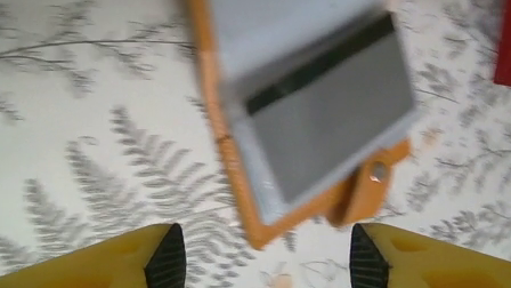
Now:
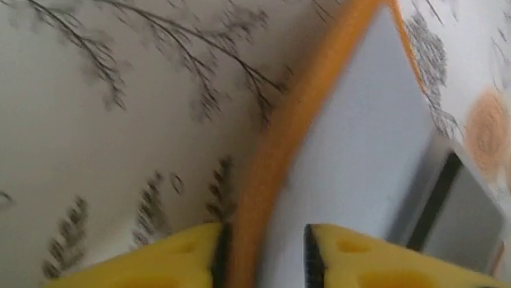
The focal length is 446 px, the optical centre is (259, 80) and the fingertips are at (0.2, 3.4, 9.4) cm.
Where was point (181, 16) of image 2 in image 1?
[24, 40]
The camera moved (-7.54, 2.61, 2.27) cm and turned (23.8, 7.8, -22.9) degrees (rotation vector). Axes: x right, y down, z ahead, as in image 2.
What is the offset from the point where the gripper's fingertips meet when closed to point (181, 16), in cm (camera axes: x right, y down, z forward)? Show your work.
Same point in image 1: (24, 40)
Lens distortion: small
Without the rotation = (24, 40) rotated by (-23.8, -7.8, 22.9) degrees = (-61, 117)
Disparity in x = -61 - 181 = -242 px
Pixels from centre = -61 - 259 = -320 px
Depth = (focal length * move right - pixels from centre * move ahead) / disparity = (446 * (-7.54) - (-320) * 2.27) / (-242) = (-3362.84 - (-726.4)) / (-242) = -2636.44 / (-242) = 10.9 cm
Right of the camera = (x - centre x) * depth / focal length = (181 - 259) * 10.9 / 446 = -1.9 cm
Down from the camera = (y - centre y) * depth / focal length = (16 - 80) * 10.9 / 446 = -1.6 cm
From the fingertips = (right, down, depth) - fingertips = (-1.9, -1.6, 10.9) - (0.2, 3.4, 9.4) = (-2.1, -5.0, 1.5) cm
Is that point where the fingertips would close? no
